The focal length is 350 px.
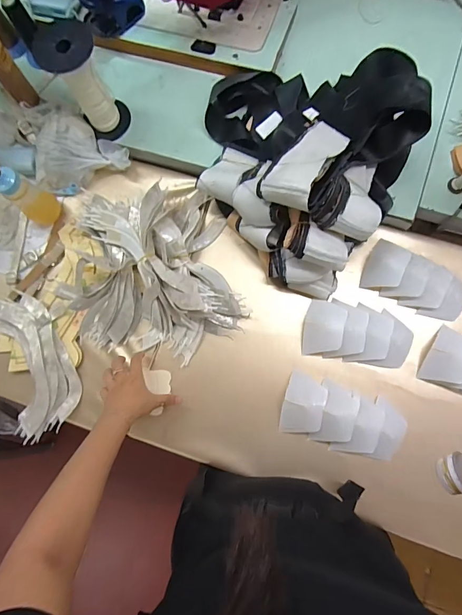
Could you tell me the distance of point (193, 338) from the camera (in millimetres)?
649

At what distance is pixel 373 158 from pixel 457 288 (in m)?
0.271

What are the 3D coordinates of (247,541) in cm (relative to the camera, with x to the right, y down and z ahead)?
(1.2, 16.7, 24.0)

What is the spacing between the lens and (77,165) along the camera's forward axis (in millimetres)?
704

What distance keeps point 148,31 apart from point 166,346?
2.056 ft

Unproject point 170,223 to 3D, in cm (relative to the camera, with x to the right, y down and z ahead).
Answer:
(-11.2, -15.6, 66.8)

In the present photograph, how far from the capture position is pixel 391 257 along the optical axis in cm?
62.2

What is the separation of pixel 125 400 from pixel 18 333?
0.295 meters

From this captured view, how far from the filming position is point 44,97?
2.431ft

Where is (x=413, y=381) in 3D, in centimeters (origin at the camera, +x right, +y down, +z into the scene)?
(32.4, 13.2, 61.1)

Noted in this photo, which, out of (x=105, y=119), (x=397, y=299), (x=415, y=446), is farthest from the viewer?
(x=105, y=119)

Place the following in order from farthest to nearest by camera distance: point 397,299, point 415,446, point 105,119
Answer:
point 105,119
point 397,299
point 415,446

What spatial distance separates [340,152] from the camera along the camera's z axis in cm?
54.9

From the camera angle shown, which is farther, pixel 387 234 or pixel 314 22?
pixel 314 22

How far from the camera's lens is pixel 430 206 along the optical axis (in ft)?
2.089

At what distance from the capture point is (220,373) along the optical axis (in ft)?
2.124

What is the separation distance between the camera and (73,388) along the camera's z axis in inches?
25.85

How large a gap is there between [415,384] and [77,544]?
55.9 cm

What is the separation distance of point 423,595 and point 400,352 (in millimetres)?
1104

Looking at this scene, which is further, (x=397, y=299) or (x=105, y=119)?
(x=105, y=119)

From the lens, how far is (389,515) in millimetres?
563

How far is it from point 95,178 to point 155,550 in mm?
678

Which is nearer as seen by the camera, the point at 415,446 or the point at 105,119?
the point at 415,446
